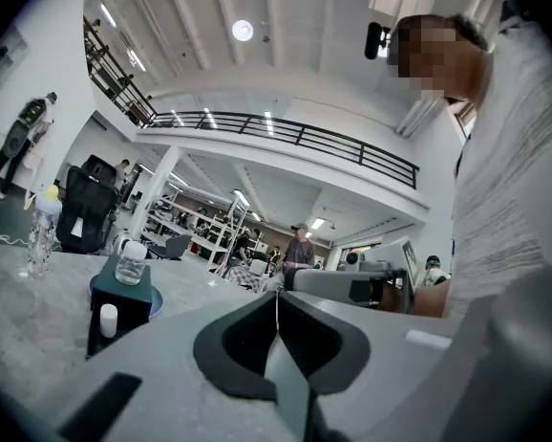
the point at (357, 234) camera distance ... 14.6 feet
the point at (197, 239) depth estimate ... 7.3 feet
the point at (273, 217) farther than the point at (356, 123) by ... 7.7 feet
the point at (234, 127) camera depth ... 9.6 feet
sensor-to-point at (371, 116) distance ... 9.1 feet
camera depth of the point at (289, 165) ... 7.8 feet
